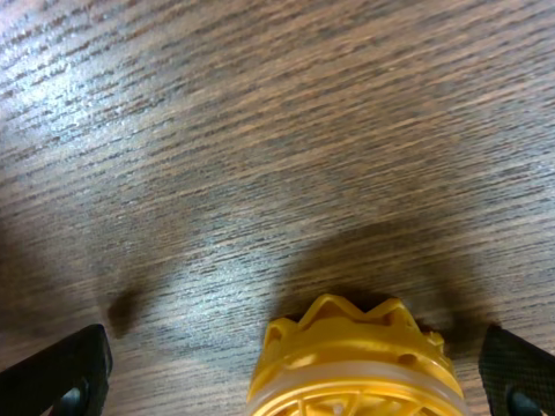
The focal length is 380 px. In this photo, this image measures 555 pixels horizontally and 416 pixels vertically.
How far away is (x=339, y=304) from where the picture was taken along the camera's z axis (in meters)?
0.086

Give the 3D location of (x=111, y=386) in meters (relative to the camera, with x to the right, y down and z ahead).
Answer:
(-0.050, 0.054, 0.115)

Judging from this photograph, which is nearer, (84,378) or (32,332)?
(84,378)

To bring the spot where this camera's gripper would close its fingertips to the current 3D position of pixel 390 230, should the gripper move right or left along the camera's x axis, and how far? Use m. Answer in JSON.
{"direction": "right", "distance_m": 0.019}

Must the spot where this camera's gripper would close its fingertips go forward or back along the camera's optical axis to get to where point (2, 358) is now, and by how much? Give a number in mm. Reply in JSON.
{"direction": "forward", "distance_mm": 19}

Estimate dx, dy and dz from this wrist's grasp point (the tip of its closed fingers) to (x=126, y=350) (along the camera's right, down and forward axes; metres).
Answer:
(-0.047, 0.005, 0.012)

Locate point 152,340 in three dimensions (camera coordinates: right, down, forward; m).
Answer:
(-0.034, 0.036, 0.104)

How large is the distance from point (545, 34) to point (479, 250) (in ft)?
0.143

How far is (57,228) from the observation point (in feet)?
0.291

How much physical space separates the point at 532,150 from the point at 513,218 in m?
0.015

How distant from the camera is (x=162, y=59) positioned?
6.8 cm

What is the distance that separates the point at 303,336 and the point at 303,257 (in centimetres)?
1.7

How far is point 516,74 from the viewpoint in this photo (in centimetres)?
6.3

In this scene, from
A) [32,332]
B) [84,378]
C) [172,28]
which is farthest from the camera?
[32,332]

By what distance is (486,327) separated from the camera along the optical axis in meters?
0.090

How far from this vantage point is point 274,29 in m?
0.064

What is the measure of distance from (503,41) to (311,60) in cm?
3.2

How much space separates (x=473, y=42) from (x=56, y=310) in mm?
114

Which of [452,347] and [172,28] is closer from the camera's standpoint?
[172,28]

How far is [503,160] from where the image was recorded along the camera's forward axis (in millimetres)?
70

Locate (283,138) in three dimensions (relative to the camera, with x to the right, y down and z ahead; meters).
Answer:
(0.001, -0.014, 0.073)

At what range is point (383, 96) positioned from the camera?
6.7 cm

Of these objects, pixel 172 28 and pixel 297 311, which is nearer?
pixel 172 28

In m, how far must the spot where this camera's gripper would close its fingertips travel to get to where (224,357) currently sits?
0.023

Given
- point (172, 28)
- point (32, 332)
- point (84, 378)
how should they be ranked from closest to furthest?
1. point (172, 28)
2. point (84, 378)
3. point (32, 332)

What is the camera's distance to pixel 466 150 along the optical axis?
0.070 metres
